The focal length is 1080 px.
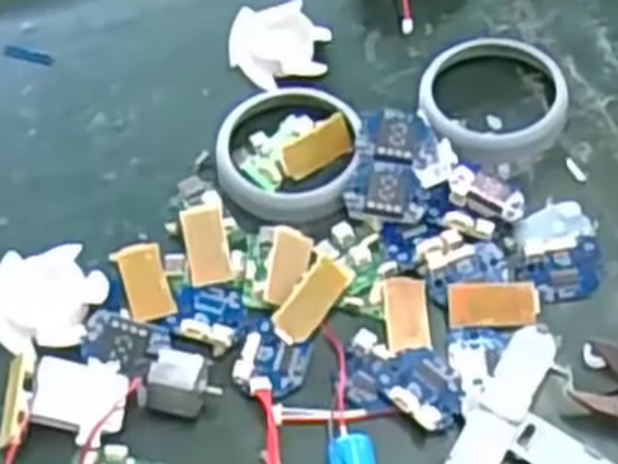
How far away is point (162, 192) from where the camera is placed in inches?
16.28

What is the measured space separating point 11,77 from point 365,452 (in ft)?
0.719

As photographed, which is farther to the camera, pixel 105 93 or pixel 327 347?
pixel 105 93

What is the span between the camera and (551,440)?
346 millimetres

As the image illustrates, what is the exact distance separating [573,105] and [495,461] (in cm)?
15.4

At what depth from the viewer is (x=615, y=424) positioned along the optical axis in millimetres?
350

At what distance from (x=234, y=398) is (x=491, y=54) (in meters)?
0.178

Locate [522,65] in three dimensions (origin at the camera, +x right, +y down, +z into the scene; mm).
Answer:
(87, -68, 435)

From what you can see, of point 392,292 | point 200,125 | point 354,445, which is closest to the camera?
point 354,445

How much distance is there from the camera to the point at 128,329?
0.373 meters

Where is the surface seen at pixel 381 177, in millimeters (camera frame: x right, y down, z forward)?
(27, -20, 395)

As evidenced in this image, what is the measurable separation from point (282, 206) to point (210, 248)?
33 millimetres

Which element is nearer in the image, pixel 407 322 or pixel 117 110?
pixel 407 322

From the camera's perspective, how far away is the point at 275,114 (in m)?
0.423

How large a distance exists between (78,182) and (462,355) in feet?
0.531

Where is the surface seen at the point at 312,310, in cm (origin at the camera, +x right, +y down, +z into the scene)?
(0.1, 2.7, 37.0)

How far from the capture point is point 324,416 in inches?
14.01

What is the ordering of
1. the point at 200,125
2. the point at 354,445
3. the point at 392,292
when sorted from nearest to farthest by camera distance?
the point at 354,445 < the point at 392,292 < the point at 200,125

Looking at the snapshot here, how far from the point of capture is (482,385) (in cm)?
35.6

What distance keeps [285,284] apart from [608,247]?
0.118 metres

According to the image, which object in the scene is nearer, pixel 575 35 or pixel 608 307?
pixel 608 307

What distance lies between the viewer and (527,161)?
0.412 m

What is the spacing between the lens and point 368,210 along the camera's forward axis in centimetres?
39.4
